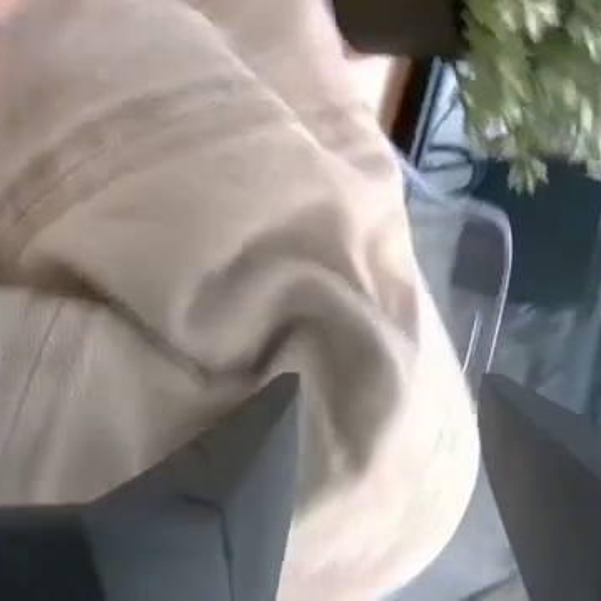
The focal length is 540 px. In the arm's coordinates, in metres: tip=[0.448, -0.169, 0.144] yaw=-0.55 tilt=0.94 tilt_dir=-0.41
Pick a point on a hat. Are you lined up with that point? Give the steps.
Hat: pixel (181, 251)
Going straight down, the gripper lands at: (302, 367)
Offset right in the image ≈ -0.022 m
Offset up in the image ≈ 0.029 m
Image right, in the arm's axes = (cos(yaw), sin(yaw)) = (cos(-0.55), sin(-0.55)) = (0.853, -0.523)
Image up, in the arm's axes = (-sin(yaw), cos(yaw)) = (0.523, 0.853)
Move = offset right × image right + offset up × image up = -0.022 × (0.853, -0.523) + 0.029 × (0.523, 0.853) = (-0.004, 0.036) m
New position = tip + move = (0.448, -0.169) + (-0.004, 0.036) = (0.444, -0.133) m
Distance to move = √((-0.004)² + 0.036²) = 0.036 m
Lined up (within 0.02 m)? 0.036 ≥ 0.02, so no
